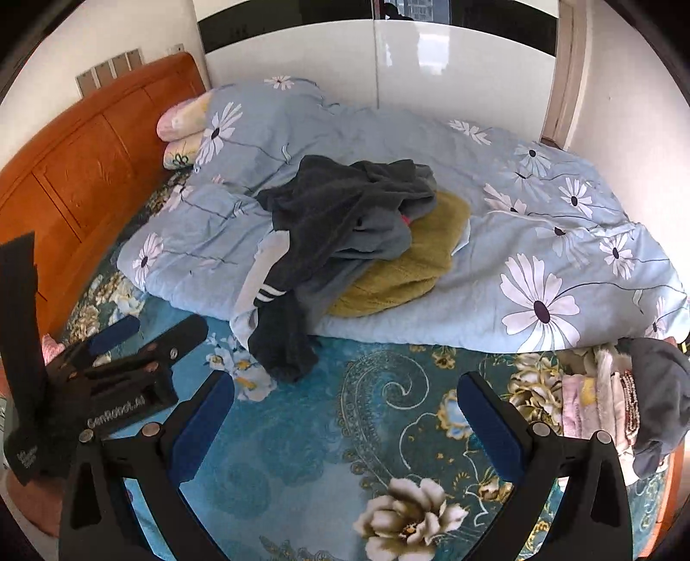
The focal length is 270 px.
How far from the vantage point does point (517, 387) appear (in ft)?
1.17

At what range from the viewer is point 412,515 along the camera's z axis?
26.9cm

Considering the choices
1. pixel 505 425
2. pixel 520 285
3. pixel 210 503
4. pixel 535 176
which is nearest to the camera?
pixel 505 425

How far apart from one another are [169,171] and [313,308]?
1.09 metres

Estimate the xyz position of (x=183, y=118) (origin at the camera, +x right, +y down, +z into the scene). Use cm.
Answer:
(-63.0, -69.3, 73.2)

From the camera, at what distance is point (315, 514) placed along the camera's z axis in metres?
0.29

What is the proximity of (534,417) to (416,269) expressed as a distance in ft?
1.08

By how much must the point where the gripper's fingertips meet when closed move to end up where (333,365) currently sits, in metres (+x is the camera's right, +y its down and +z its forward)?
(-0.017, 0.082, 0.302)

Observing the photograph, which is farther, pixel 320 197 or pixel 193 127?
pixel 193 127

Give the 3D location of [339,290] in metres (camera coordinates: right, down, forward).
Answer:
(-0.005, -0.005, 0.416)

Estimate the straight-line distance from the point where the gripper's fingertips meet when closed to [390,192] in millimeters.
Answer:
302

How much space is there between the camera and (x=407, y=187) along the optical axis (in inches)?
16.71

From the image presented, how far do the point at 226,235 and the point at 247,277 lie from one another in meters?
0.18

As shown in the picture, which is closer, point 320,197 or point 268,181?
point 320,197

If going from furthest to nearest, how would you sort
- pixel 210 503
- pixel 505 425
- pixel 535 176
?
1. pixel 535 176
2. pixel 210 503
3. pixel 505 425

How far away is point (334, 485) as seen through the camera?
0.31 m

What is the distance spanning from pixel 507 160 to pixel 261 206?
32.44 inches

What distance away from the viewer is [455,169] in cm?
67.3

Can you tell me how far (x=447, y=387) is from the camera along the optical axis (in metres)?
0.39

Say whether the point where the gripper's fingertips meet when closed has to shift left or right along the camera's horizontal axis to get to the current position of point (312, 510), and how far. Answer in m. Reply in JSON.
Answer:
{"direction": "left", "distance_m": 0.046}

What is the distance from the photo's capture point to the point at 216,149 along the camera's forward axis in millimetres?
695

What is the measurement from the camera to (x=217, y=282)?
512 mm

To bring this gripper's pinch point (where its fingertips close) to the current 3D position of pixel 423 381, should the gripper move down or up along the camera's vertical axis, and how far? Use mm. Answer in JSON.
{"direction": "down", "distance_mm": 104}

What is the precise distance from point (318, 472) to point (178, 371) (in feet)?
1.13

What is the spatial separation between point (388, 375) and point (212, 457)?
336mm

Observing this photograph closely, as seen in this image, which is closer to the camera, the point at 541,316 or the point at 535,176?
the point at 541,316

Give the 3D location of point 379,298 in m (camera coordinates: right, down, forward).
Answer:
(0.060, 0.008, 0.425)
